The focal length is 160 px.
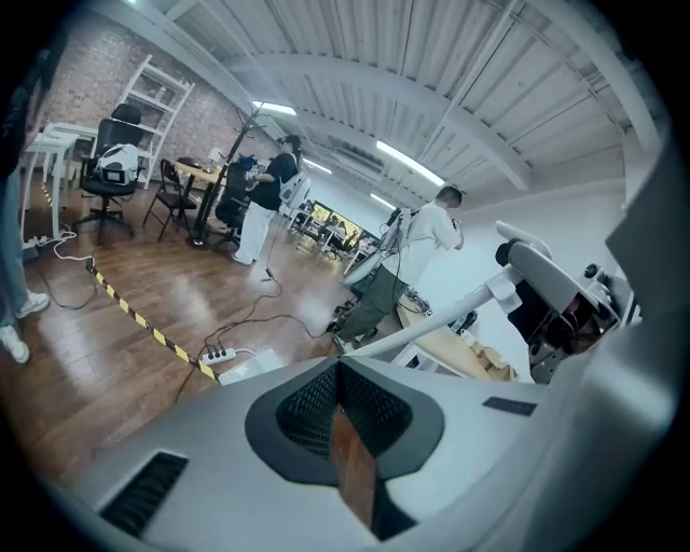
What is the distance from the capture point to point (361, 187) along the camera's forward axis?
4958 mm

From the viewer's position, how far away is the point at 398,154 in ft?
6.850

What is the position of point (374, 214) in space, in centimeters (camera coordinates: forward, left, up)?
(513.1, -114.6, 185.9)

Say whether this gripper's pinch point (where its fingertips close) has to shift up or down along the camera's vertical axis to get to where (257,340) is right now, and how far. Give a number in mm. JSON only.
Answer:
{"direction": "down", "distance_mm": 470}

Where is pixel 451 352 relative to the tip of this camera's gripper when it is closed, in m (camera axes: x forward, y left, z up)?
(0.724, -0.684, -0.456)

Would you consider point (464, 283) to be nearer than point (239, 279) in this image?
No

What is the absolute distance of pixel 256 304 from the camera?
141.1 cm

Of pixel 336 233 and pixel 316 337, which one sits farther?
pixel 336 233

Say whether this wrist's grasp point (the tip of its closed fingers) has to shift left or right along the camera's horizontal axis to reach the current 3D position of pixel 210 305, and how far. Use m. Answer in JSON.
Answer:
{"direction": "left", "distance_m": 1.024}

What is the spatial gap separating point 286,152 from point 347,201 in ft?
13.073

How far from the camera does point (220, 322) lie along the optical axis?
1.007m

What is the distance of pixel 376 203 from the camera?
16.488 feet

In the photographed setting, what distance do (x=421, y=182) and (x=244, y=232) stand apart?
4.217 metres

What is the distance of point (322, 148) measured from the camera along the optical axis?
13.611 ft

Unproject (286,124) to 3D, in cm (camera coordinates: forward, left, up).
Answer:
(354.5, 150.8, 412.0)

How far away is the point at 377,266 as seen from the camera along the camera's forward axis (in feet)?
4.258

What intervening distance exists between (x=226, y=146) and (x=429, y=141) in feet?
14.975

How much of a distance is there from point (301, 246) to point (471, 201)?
13.387ft

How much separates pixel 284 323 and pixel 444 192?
5.838 feet

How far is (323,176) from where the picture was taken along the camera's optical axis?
5.088 m

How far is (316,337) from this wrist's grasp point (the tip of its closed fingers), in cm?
151.2

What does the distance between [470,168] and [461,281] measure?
6.407 ft

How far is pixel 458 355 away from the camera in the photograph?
0.847 metres

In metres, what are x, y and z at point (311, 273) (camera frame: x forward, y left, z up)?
(2.841, 0.509, -0.053)

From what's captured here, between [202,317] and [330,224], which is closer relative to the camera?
[202,317]

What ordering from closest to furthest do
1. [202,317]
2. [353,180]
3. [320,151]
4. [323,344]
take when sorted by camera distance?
[202,317] → [323,344] → [320,151] → [353,180]

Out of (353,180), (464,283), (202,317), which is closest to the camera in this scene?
(202,317)
